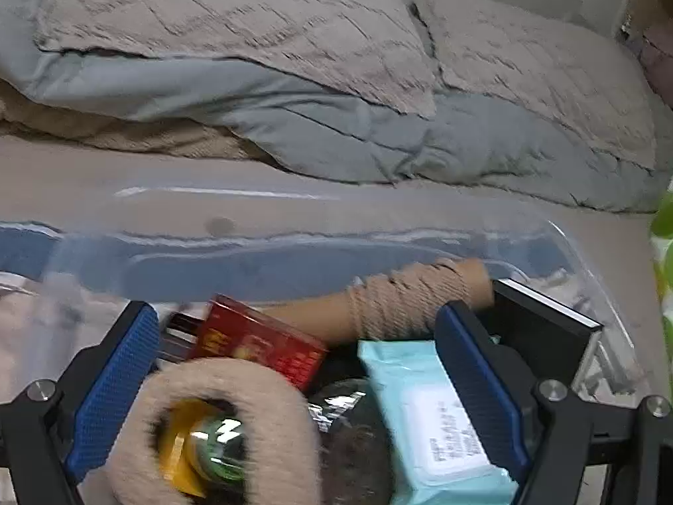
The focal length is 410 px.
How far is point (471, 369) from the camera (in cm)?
8.8
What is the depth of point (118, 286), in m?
0.41
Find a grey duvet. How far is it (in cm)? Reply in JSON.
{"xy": [329, 129], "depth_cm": 62.8}
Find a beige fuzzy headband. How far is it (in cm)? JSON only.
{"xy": [225, 460], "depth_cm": 21.0}
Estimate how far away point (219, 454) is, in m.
0.21
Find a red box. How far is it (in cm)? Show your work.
Pixel: (258, 344)
Opposite edges: (201, 324), (314, 374)
Size in the image = √((314 − 201)² + (374 − 324)²) = 124 px
Actual size ≈ 8.5 cm
Depth = focal length × actual size ÷ size in the image = 410 × 8.5 ÷ 124 = 28.1 cm
